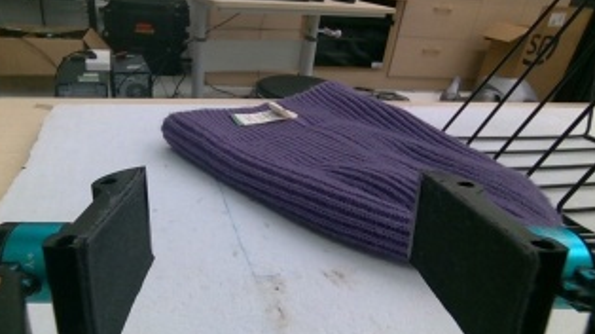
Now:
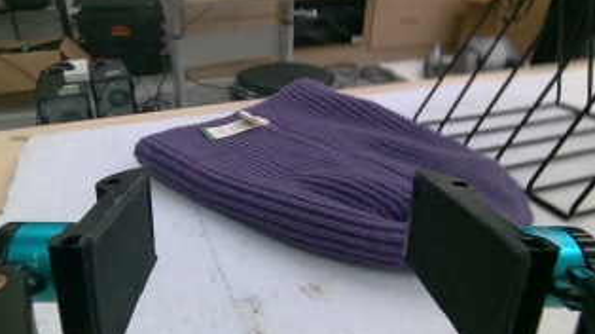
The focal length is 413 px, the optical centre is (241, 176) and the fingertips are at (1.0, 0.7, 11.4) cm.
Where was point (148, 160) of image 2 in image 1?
[175, 135]
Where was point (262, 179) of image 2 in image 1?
[290, 165]
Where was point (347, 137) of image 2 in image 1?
[376, 139]
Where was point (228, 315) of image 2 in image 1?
[249, 290]
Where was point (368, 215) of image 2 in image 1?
[399, 208]
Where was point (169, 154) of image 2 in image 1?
[198, 131]
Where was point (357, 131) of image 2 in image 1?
[386, 135]
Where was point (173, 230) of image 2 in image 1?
[195, 204]
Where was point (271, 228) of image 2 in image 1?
[297, 212]
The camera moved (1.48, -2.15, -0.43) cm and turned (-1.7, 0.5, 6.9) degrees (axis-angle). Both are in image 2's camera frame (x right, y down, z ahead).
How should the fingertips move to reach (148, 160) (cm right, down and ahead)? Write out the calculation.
Same point in image 1: (175, 135)
Lens distortion: small
Without the rotation = (175, 135) rotated by (1.7, -0.5, -6.9) degrees = (166, 131)
Parallax in y = 131 − 160 = -29 px
Pixels from centre = 131 − 176 = -45 px
Depth = (focal length × move down − pixels from centre × move ahead) / parallax = (413 × (-2.15) − (-45) × (-0.43)) / (-29) = (-887.95 − 19.35) / (-29) = -907.3 / (-29) = 31.3 cm
Right of the camera = (x − centre x) × depth / focal length = (148 − 241) × 31.3 / 413 = -7.0 cm
Down from the camera = (y − centre y) × depth / focal length = (160 − 176) × 31.3 / 413 = -1.2 cm
From the fingertips = (right, down, depth) − fingertips = (-7.0, -1.2, 31.3) − (1.0, 0.7, 11.4) = (-8.0, -1.9, 19.9) cm
Is that point where the fingertips would close? no
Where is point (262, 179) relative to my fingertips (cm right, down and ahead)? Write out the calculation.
Same point in image 1: (290, 165)
Lens distortion: small
Without the rotation = (290, 165) rotated by (1.7, -0.5, -6.9) degrees = (284, 147)
Parallax in y = 147 − 179 = -32 px
Pixels from centre = 147 − 176 = -29 px
Depth = (focal length × move down − pixels from centre × move ahead) / parallax = (413 × (-2.15) − (-29) × (-0.43)) / (-32) = (-887.95 − 12.47) / (-32) = -900.42 / (-32) = 28.1 cm
Right of the camera = (x − centre x) × depth / focal length = (262 − 241) × 28.1 / 413 = 1.4 cm
Down from the camera = (y − centre y) × depth / focal length = (179 − 176) × 28.1 / 413 = 0.2 cm
From the fingertips = (right, down, depth) − fingertips = (1.4, 0.2, 28.1) − (1.0, 0.7, 11.4) = (0.4, -0.5, 16.7) cm
Is that point where the fingertips would close? no
